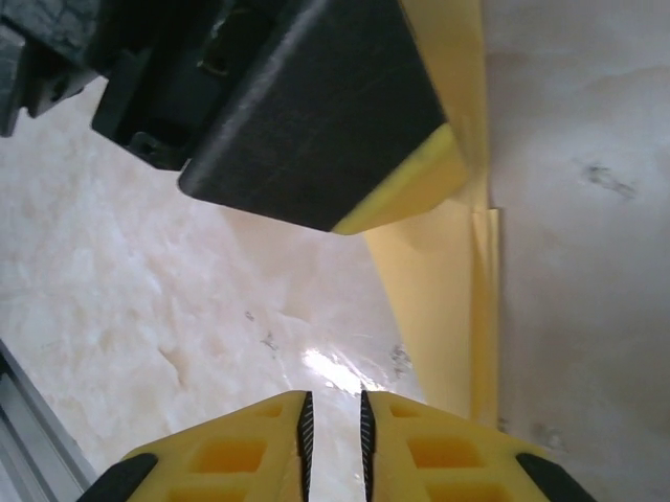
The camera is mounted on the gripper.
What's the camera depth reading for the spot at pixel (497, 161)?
12.5 centimetres

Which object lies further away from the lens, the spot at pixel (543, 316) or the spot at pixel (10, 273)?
the spot at pixel (10, 273)

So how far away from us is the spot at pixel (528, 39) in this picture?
12.3 centimetres

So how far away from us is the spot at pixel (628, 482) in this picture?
10.1 centimetres

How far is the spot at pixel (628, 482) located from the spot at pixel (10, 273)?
38.2 centimetres

